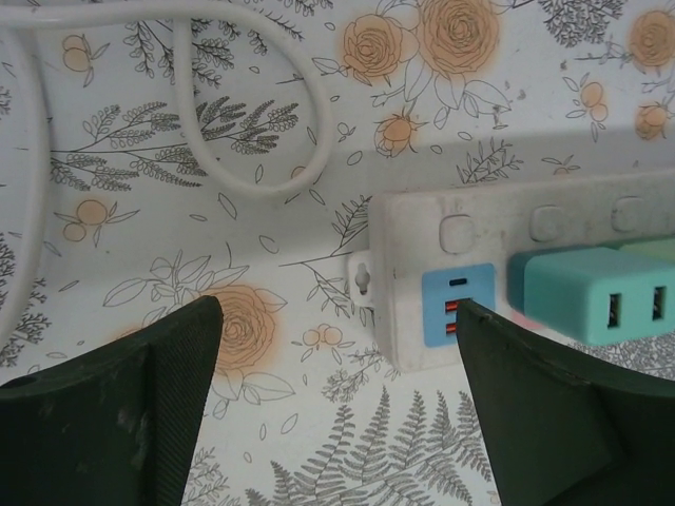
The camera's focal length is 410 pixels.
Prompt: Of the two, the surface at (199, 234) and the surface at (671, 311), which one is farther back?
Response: The surface at (199, 234)

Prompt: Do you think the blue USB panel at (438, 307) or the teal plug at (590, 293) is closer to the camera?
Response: The teal plug

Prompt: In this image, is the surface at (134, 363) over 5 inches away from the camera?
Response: No

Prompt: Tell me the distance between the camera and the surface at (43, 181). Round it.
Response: 6 inches

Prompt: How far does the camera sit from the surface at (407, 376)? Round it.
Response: 8 inches

